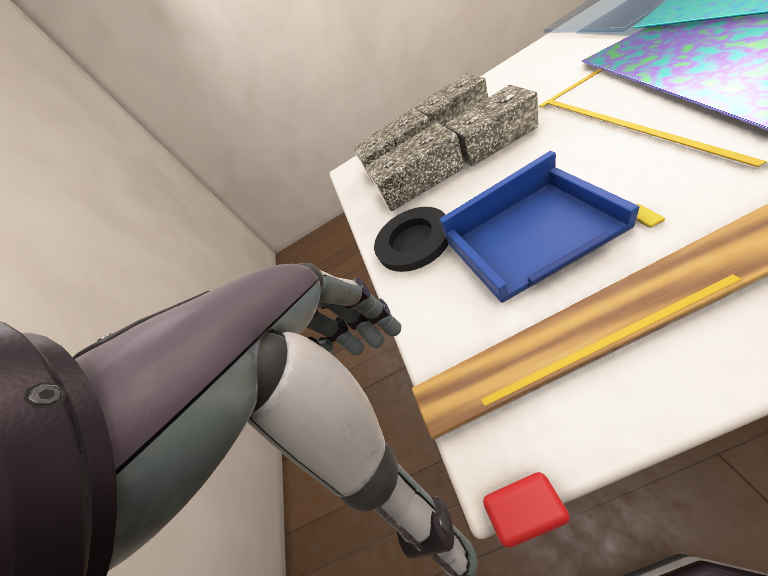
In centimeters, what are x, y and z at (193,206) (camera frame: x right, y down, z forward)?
(-120.1, -51.4, 180.5)

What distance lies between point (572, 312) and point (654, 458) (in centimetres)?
21.0

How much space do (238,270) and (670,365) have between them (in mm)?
2036

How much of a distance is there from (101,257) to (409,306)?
1215mm

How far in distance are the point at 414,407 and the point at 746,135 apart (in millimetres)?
1216

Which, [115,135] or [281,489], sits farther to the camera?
[115,135]

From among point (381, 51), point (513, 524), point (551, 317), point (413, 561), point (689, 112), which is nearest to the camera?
point (513, 524)

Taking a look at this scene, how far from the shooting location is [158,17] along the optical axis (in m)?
1.48

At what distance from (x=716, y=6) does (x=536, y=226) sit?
0.85 metres

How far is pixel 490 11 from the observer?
1866mm

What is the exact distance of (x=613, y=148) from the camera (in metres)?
0.67

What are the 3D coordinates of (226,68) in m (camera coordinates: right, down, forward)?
(-0.927, -1.292, 1.686)

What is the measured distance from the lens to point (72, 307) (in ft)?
2.98

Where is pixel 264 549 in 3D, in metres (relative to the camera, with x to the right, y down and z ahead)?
(-0.447, 0.977, 1.070)

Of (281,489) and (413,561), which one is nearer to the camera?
(413,561)

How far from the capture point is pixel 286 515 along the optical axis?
1221mm

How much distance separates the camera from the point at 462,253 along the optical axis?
626 mm

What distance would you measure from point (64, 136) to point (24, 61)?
1.228ft

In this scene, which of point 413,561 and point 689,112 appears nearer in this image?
point 689,112

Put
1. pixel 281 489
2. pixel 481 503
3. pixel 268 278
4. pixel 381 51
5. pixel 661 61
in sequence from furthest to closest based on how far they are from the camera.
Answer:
pixel 381 51 → pixel 281 489 → pixel 661 61 → pixel 481 503 → pixel 268 278

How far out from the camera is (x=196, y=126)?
71.82 inches

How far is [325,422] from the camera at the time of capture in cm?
8.0

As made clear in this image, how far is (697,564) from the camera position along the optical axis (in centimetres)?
58.5
